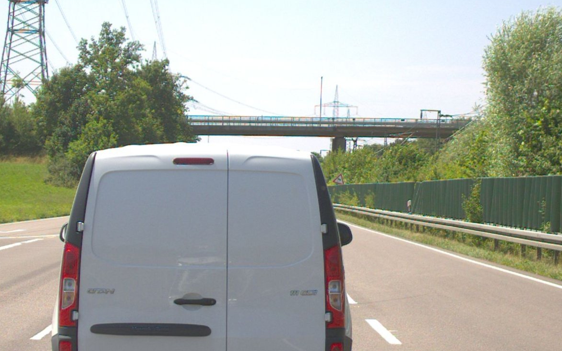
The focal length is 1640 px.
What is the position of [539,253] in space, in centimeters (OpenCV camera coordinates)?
(598, 179, 3810)

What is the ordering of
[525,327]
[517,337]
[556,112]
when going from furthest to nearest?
1. [556,112]
2. [525,327]
3. [517,337]

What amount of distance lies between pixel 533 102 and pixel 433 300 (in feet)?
96.4

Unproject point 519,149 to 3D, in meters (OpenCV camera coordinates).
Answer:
(7.46, -0.80, 51.51)

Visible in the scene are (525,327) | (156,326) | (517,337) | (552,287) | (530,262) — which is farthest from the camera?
(530,262)

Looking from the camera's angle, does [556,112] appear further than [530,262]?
Yes

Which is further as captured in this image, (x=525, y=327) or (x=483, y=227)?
(x=483, y=227)

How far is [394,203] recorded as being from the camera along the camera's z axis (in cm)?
7543

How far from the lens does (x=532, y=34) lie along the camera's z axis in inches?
2068

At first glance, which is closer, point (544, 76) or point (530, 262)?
point (530, 262)

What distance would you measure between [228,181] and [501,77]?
4538 centimetres

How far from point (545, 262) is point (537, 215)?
5126mm

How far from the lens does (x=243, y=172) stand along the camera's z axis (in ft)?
30.2

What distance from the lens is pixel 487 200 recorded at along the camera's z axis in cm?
4459

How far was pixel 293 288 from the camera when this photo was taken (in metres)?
9.14

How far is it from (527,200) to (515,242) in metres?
2.51

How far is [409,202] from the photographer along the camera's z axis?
222 ft

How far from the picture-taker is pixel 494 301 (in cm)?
2285

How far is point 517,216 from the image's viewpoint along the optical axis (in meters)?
41.1

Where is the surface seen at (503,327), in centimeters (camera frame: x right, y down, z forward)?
(250, 170, 1844)

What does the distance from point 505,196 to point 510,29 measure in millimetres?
11354

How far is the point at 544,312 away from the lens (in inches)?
819

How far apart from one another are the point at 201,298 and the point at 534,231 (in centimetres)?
2793
